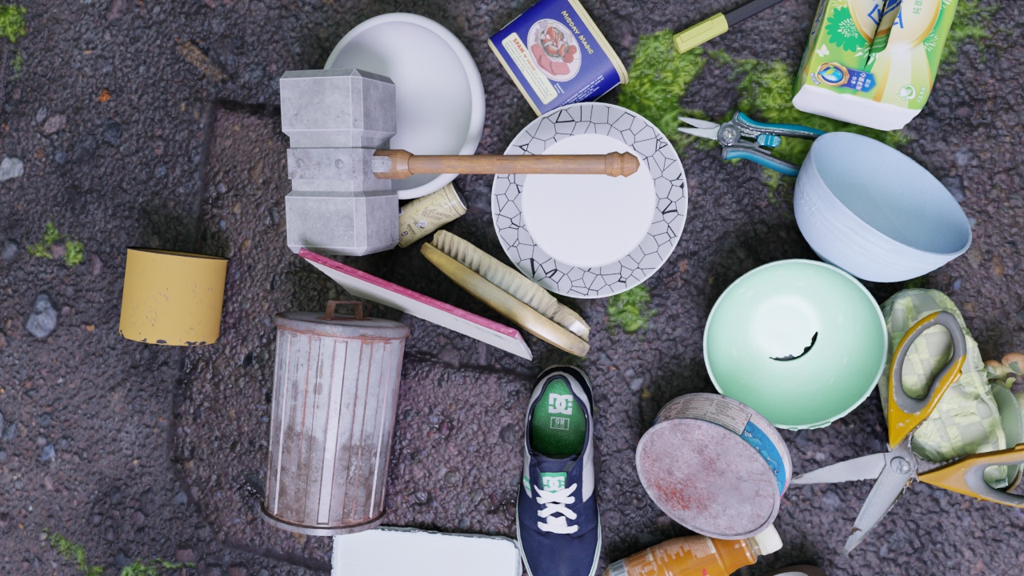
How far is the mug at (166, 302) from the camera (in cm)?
78.1
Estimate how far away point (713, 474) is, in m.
0.642
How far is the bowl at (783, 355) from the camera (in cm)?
66.6
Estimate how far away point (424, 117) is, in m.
0.705
